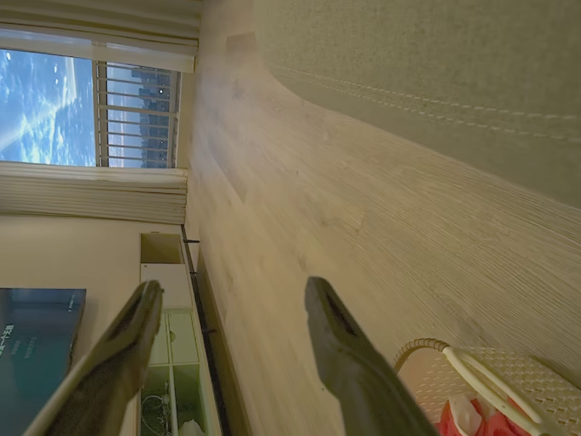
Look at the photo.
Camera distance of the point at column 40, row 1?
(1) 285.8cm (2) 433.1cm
(1)
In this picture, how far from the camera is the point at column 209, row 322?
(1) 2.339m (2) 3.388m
(1)
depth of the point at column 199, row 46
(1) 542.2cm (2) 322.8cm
(2)
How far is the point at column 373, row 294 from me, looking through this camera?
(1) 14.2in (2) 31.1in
(2)
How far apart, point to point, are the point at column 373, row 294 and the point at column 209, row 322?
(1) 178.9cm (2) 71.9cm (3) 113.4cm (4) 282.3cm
(1)
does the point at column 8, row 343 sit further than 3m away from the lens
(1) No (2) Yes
(1)
